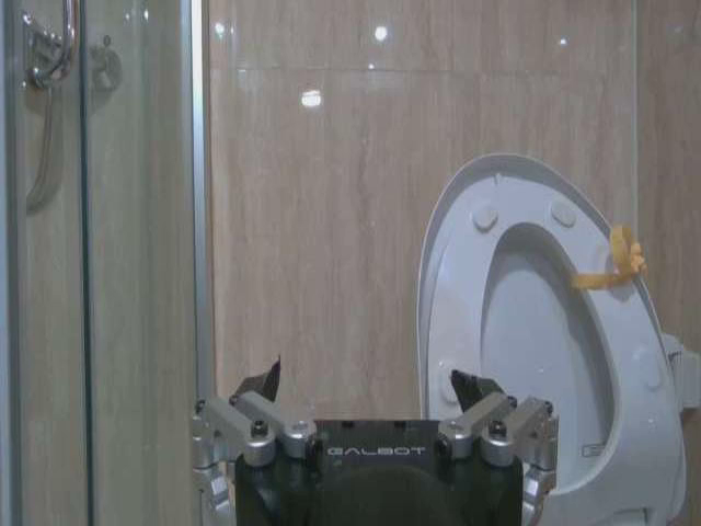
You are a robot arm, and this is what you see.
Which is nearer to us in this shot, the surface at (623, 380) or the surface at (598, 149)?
The surface at (623, 380) is the nearer one.

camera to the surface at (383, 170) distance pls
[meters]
Somewhere near 0.843 m.

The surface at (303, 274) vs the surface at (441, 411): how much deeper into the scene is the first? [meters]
The surface at (303, 274) sits 0.319 m further back.

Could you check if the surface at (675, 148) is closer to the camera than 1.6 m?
Yes

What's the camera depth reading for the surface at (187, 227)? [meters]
I'd estimate 0.735 m.

